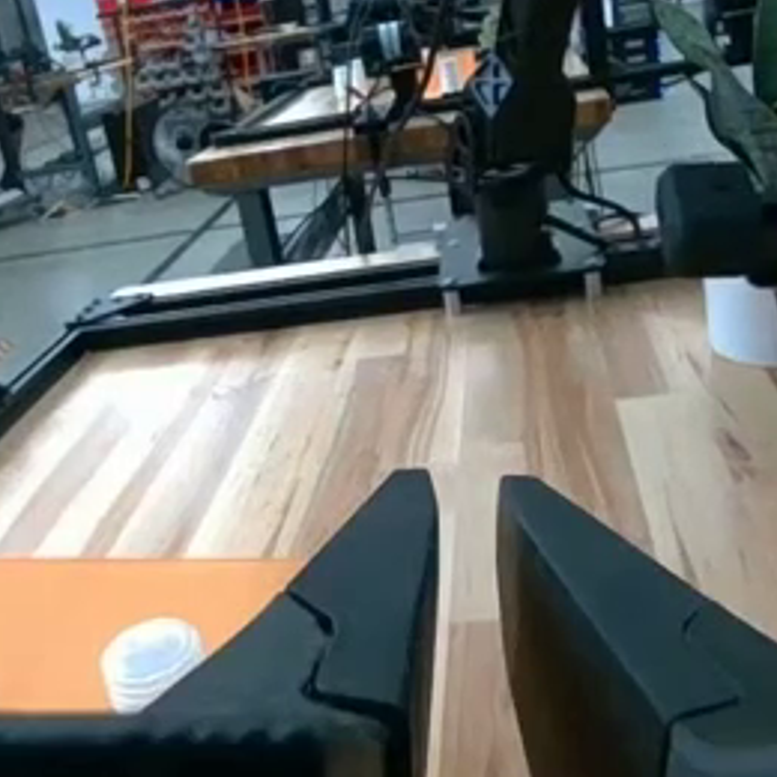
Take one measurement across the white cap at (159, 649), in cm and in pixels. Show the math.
Real span ≈ 3.1 cm
Edges: (109, 688), (189, 626)
Span in pixels = √((189 − 109)² + (688 − 626)²) = 101 px
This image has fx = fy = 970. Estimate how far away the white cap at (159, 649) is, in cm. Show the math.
Distance = focal length × real span ÷ span in pixels = 970 × 3.1 ÷ 101 = 29.8 cm
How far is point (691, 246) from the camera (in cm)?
42.5
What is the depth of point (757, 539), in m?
0.420
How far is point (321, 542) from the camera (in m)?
0.491
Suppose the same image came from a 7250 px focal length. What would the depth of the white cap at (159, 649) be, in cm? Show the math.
Distance = focal length × real span ÷ span in pixels = 7250 × 3.1 ÷ 101 = 222.5 cm
